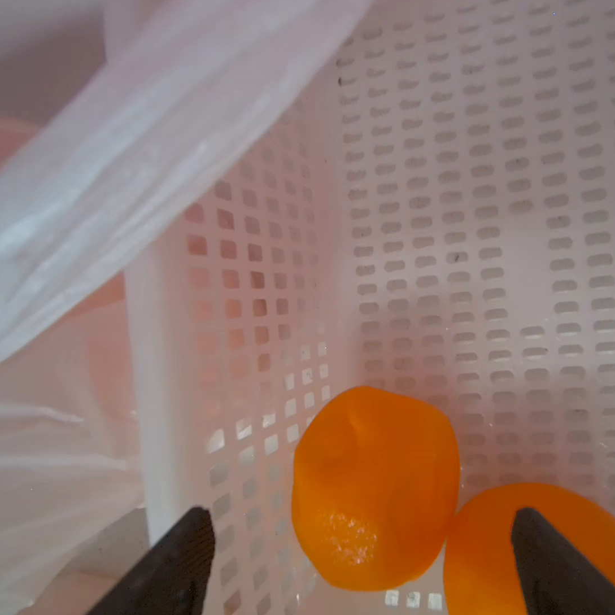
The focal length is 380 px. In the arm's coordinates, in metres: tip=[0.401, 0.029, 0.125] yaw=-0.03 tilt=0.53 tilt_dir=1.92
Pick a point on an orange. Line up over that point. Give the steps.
Orange: pixel (376, 477)
Going straight down, the gripper lands at: (388, 467)
Error right in the image ≈ -0.004 m
Error up in the image ≈ -0.003 m
Image right, in the arm's axes = (cos(yaw), sin(yaw)) = (cos(-0.03), sin(-0.03)) = (1.000, -0.030)
Image up, in the arm's axes = (-sin(yaw), cos(yaw)) = (0.030, 1.000)
Move = error right * image right + error up * image up = -0.004 * (1.000, -0.030) + (-0.003) * (0.030, 1.000) = (-0.004, -0.003) m
Goal = tip + move = (0.401, 0.029) + (-0.004, -0.003) = (0.397, 0.026) m
Length of the move = sqrt((-0.004)^2 + (-0.003)^2) = 0.005 m
Lined up already (within 0.02 m)? 0.005 < 0.02, so yes
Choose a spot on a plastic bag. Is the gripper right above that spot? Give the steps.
Plastic bag: pixel (180, 103)
Going straight down, the gripper lands at: (388, 467)
Error right in the image ≈ -0.030 m
Error up in the image ≈ 0.088 m
Image right, in the arm's axes = (cos(yaw), sin(yaw)) = (cos(-0.03), sin(-0.03)) = (1.000, -0.030)
Image up, in the arm's axes = (-sin(yaw), cos(yaw)) = (0.030, 1.000)
Move = error right * image right + error up * image up = -0.030 * (1.000, -0.030) + 0.088 * (0.030, 1.000) = (-0.027, 0.089) m
Goal = tip + move = (0.401, 0.029) + (-0.027, 0.089) = (0.374, 0.118) m
Length of the move = sqrt((-0.027)^2 + 0.089^2) = 0.093 m
Lined up (within 0.02 m)? 0.093 >= 0.02, so no
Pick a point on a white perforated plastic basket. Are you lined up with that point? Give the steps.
White perforated plastic basket: pixel (568, 218)
Going straight down, the gripper lands at: (388, 467)
Error right in the image ≈ 0.078 m
Error up in the image ≈ 0.096 m
Image right, in the arm's axes = (cos(yaw), sin(yaw)) = (cos(-0.03), sin(-0.03)) = (1.000, -0.030)
Image up, in the arm's axes = (-sin(yaw), cos(yaw)) = (0.030, 1.000)
Move = error right * image right + error up * image up = 0.078 * (1.000, -0.030) + 0.096 * (0.030, 1.000) = (0.081, 0.094) m
Goal = tip + move = (0.401, 0.029) + (0.081, 0.094) = (0.482, 0.123) m
Length of the move = sqrt(0.081^2 + 0.094^2) = 0.124 m
Lined up (within 0.02 m)? 0.124 >= 0.02, so no
